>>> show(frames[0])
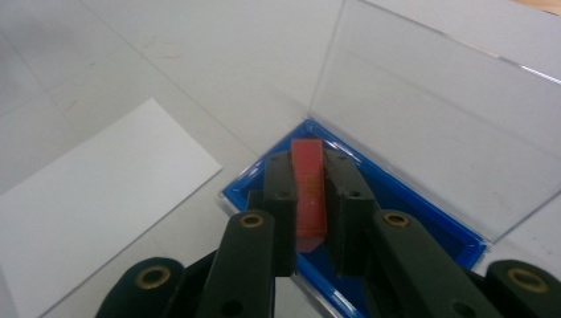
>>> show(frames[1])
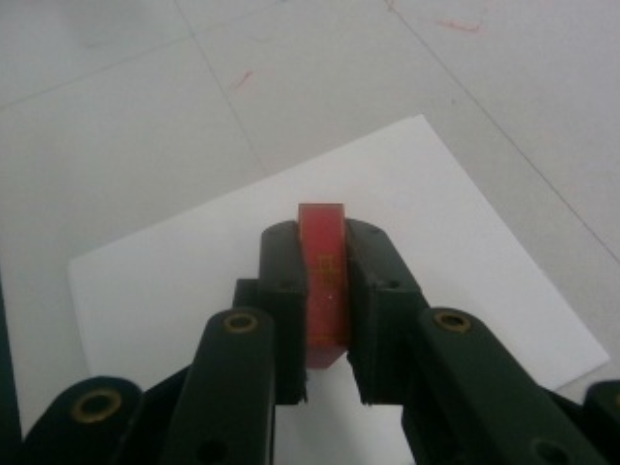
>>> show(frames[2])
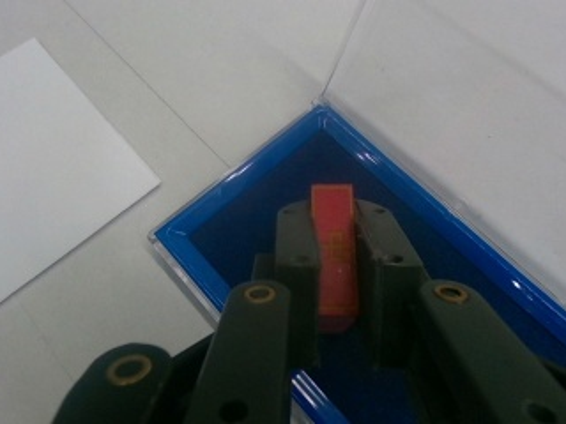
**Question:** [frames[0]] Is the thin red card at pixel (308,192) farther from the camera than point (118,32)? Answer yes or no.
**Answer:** no

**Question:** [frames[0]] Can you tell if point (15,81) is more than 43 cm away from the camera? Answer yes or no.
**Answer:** no

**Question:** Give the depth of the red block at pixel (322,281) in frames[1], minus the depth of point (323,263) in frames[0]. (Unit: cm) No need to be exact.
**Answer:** -7 cm

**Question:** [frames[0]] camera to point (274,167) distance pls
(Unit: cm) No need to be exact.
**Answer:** 10 cm

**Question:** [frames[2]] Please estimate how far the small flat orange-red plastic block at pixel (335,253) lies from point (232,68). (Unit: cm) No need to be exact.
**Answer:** 12 cm

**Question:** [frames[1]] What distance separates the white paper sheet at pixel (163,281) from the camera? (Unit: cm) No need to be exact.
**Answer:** 15 cm

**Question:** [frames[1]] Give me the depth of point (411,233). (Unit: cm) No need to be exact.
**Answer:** 15 cm

